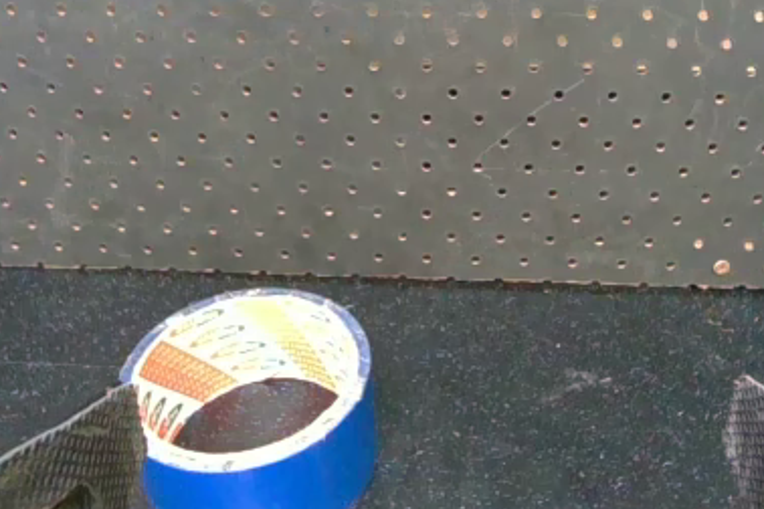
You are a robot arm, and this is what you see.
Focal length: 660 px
Prompt: which direction should the robot hand go, and how much, to face the blue tape roll at 267,473 straight on
No need to be exact.
Response: Shift 5 cm to the left and 11 cm down.

Prompt: From the tips of the fingers, how far forward along the approach axis is the blue tape roll at 267,473? No need to be exact.
Response: Looks like 7 cm.

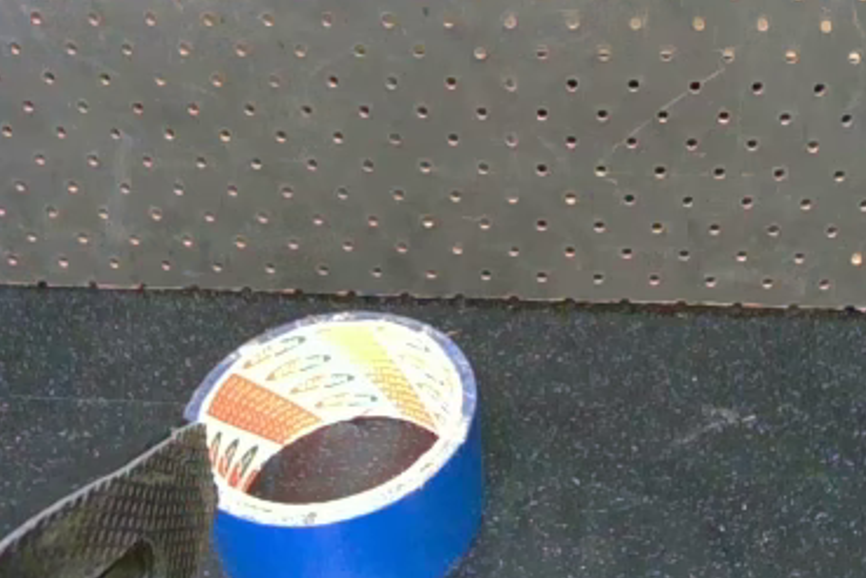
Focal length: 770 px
Prompt: which direction should the robot hand go, and how much, to face the tape roll at 341,454 straight on
No need to be exact.
Response: Shift 8 cm to the left and 15 cm down.

Prompt: From the tips of the fingers, how far forward along the approach axis is the tape roll at 341,454? No need to be exact.
Response: Looks like 13 cm.

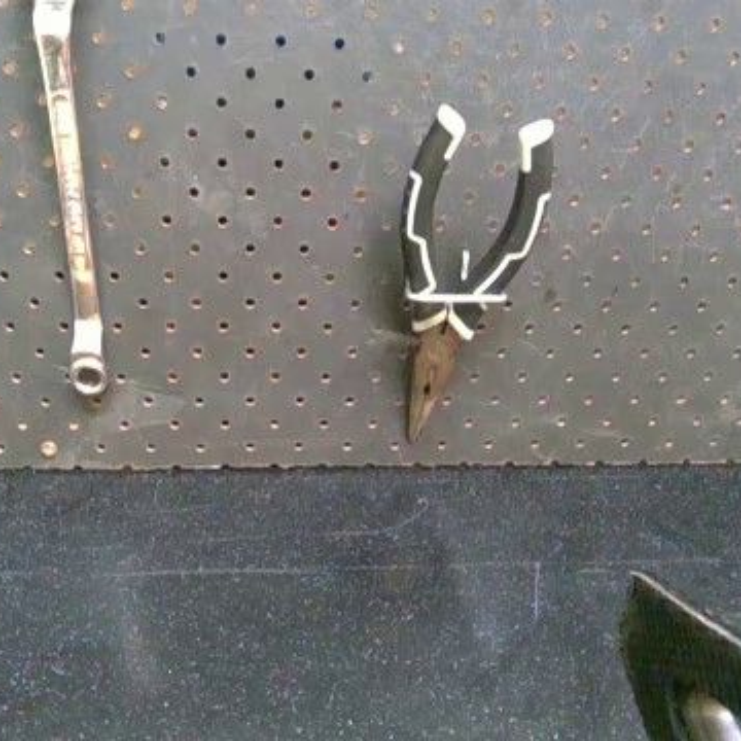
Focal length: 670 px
Prompt: which direction should the robot hand go, and how much, to face the wrench at 68,186 straight on
No need to be exact.
Response: Shift 11 cm to the left and 2 cm up.

Prompt: From the tips of the fingers, how far forward along the approach axis is the pegboard at 256,309? No need to be exact.
Response: Looks like 24 cm.

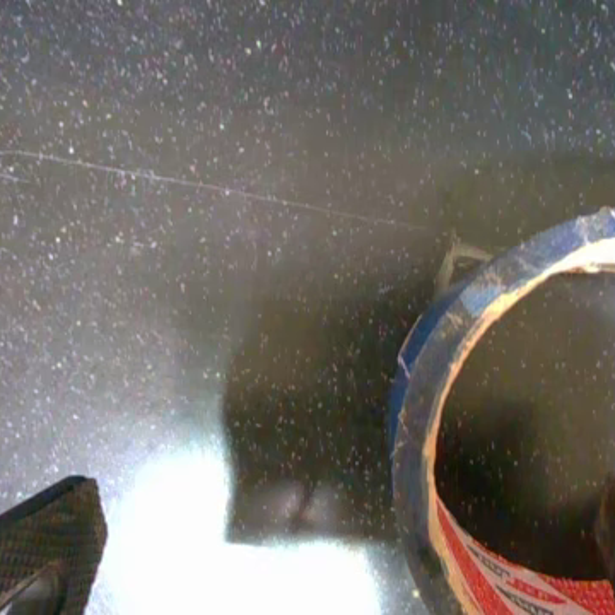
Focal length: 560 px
Prompt: From the tips of the fingers, how far forward along the approach axis is the blue tape roll at 610,429? No need to be exact.
Response: Looks like 3 cm.

